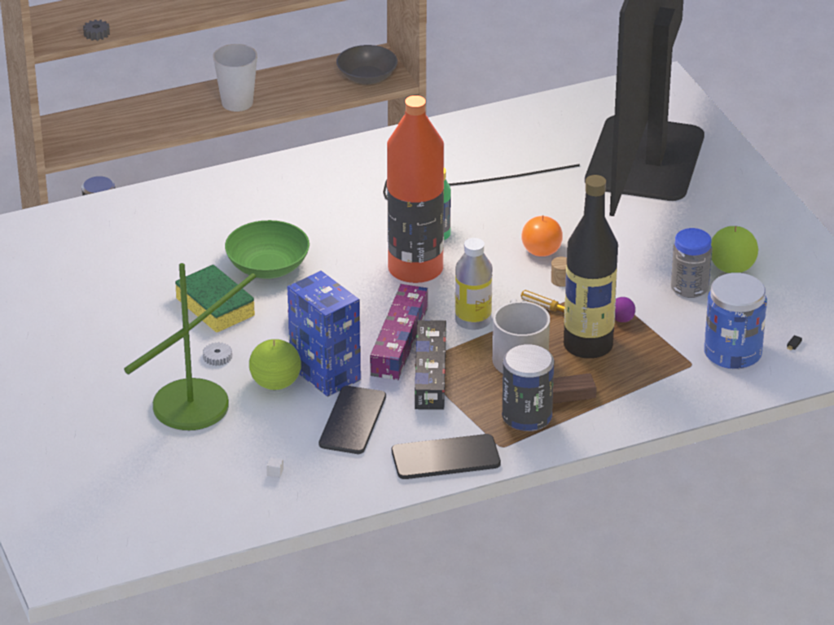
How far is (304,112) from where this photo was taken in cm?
556.6

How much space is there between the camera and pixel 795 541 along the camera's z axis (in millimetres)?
4962

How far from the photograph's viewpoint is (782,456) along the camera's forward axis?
514.3 cm

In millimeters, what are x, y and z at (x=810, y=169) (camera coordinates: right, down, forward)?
(818, -297, 5872)

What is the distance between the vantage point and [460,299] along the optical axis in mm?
4306

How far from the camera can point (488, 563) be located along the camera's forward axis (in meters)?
4.918

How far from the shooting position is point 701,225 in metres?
4.549

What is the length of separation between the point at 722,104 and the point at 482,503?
1.399m

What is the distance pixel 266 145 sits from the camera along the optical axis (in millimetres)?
5945

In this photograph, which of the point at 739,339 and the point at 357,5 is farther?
the point at 357,5

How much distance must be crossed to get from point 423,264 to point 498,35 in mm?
1966

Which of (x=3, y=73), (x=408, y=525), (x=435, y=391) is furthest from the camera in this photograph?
(x=3, y=73)

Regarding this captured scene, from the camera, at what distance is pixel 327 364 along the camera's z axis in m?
4.165

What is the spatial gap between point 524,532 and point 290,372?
36.84 inches

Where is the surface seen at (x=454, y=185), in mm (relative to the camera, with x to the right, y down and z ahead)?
(62, -209, 4634)

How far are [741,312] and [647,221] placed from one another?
1.348ft

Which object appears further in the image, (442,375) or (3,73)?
(3,73)
